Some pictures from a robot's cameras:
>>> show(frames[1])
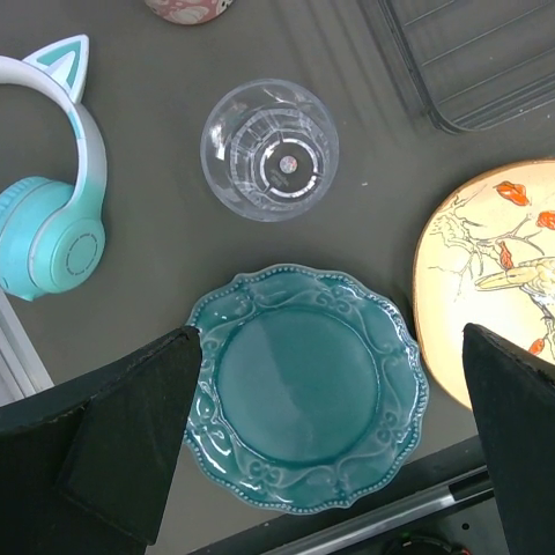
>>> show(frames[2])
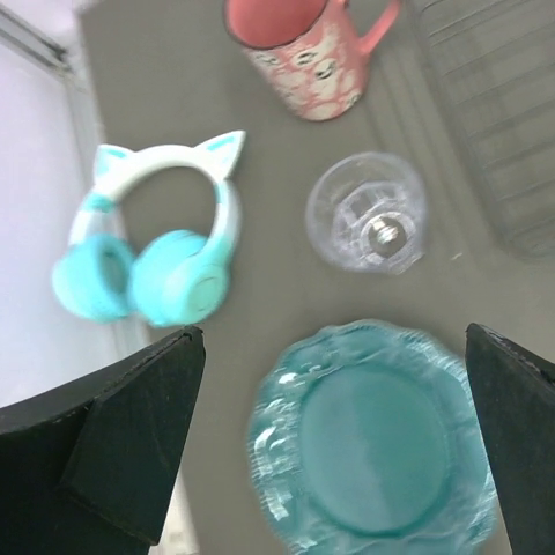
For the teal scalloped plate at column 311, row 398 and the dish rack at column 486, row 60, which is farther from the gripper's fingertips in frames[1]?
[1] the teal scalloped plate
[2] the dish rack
2
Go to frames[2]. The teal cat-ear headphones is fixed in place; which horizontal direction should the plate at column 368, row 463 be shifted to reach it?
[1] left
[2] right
1
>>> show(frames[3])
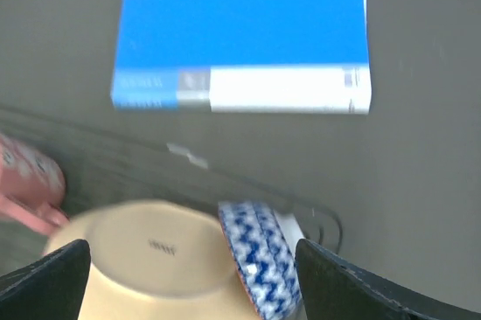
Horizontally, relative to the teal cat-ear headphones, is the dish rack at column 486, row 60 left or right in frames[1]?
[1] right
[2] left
1
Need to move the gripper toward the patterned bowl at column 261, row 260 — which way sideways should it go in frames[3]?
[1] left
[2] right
2
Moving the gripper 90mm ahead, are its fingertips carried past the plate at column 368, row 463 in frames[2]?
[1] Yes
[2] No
1
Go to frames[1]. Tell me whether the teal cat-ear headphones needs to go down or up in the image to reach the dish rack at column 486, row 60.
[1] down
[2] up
2
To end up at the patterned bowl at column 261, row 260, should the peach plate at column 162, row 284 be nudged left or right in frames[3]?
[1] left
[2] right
2
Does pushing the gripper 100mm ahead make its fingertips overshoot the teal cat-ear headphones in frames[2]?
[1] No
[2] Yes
1
